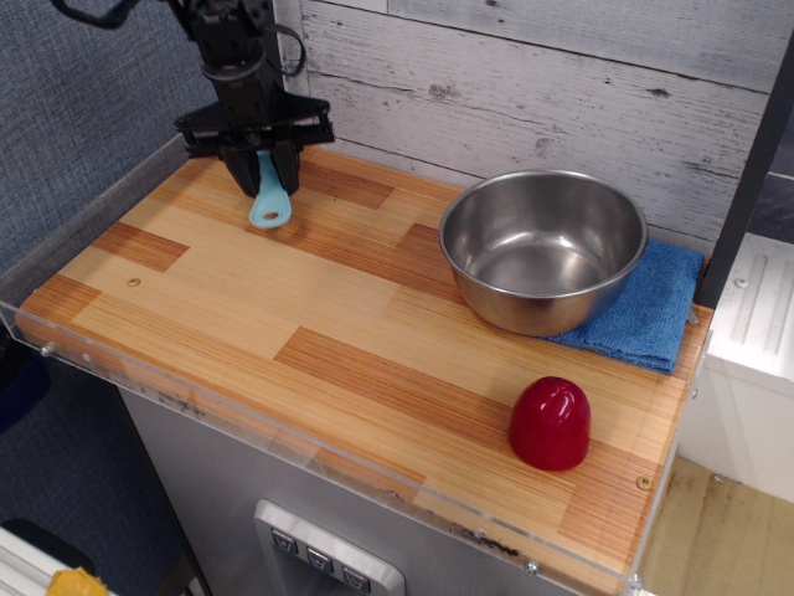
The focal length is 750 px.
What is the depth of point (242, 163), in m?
0.513
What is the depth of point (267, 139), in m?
0.509
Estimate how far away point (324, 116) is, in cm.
49.3
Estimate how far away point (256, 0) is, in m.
0.434
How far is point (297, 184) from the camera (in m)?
0.534
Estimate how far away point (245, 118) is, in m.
0.484
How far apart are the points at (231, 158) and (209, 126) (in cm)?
2.6
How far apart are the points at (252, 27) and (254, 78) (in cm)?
3.0
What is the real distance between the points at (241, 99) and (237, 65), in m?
0.027
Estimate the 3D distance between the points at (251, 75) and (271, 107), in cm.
4.1
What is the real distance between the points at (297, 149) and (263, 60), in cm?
7.0
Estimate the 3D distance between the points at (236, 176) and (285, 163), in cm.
3.8
